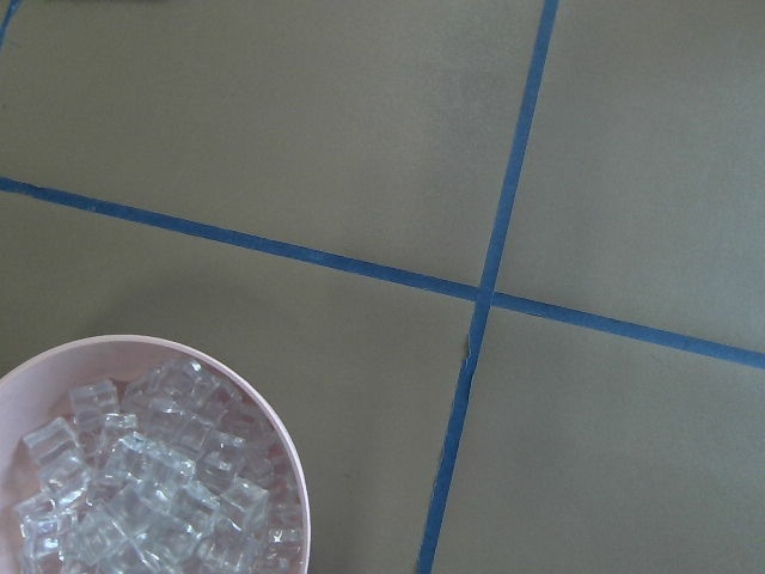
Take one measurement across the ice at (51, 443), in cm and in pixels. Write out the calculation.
Physical span ~ 2.1 cm
Edges: (43, 426), (58, 455)
Span in pixels = sqrt((58 - 43)**2 + (455 - 426)**2) = 33 px
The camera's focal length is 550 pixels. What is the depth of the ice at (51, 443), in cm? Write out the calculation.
Distance = focal length * physical span / span in pixels = 550 * 2.1 / 33 = 35.0 cm
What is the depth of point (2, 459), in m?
0.323
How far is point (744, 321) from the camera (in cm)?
37.3
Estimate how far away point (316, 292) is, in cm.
38.9
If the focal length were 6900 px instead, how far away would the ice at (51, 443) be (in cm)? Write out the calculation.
Distance = focal length * physical span / span in pixels = 6900 * 2.1 / 33 = 439.1 cm
